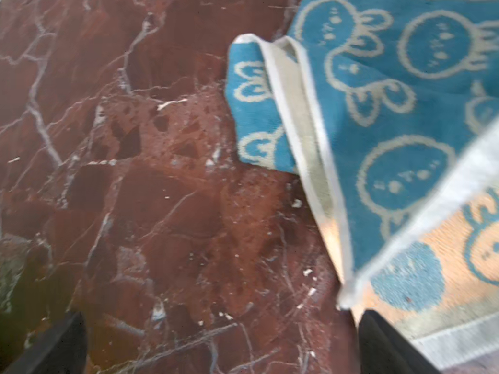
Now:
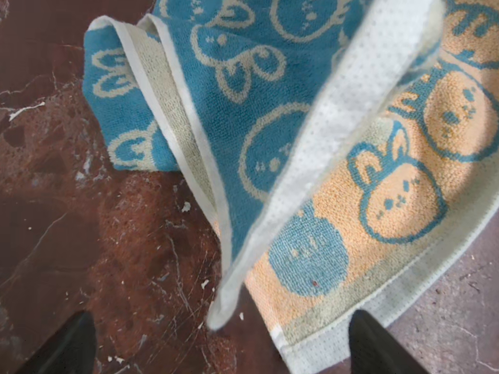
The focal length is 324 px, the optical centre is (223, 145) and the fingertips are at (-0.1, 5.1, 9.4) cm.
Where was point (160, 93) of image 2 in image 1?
[292, 105]
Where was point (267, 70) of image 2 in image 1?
[395, 102]
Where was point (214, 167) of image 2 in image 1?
[334, 177]
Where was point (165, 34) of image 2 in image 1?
[303, 57]
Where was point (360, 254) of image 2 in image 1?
[458, 286]
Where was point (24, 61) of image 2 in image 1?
[173, 63]
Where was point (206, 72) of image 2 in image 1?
[336, 94]
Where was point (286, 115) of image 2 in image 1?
[409, 145]
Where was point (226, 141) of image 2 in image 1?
[348, 156]
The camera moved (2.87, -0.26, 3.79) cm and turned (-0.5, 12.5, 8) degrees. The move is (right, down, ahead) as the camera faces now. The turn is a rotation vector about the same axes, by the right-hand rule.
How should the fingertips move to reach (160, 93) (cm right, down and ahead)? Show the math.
Match in image 1: (292, 105)
Lens distortion: small
Corrected for the turn = (292, 105) rotated by (0.5, -12.5, -8) degrees = (214, 99)
Parallax in x = 214 − 160 = 54 px
Pixels from centre = 214 − 223 = -9 px
Depth = (focal length × move right − pixels from centre × move ahead) / parallax = (324 × 2.87 − (-9) × 3.79) / 54 = (929.88 − (-34.11)) / 54 = 963.99 / 54 = 17.9 cm
Right of the camera ≈ -3.5 cm
Down from the camera ≈ -2.7 cm
From the fingertips = (right, down, depth) − fingertips = (-3.5, -2.7, 17.9) − (-0.1, 5.1, 9.4) = (-3.4, -7.8, 8.5) cm
Would closing now pinch that exact spot? no
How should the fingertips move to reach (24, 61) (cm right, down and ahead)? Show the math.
Match in image 1: (173, 63)
Lens distortion: small
Corrected for the turn = (173, 63) rotated by (0.5, -12.5, -8) degrees = (85, 68)
Parallax in x = 85 − 24 = 61 px
Pixels from centre = 85 − 223 = -138 px
Depth = (focal length × move right − pixels from centre × move ahead) / parallax = (324 × 2.87 − (-138) × 3.79) / 61 = (929.88 − (-523.02)) / 61 = 1452.9 / 61 = 23.8 cm
Right of the camera ≈ -14.7 cm
Down from the camera ≈ -5.8 cm
From the fingertips = (right, down, depth) − fingertips = (-14.7, -5.8, 23.8) − (-0.1, 5.1, 9.4) = (-14.6, -10.9, 14.4) cm
Would closing now pinch that exact spot? no
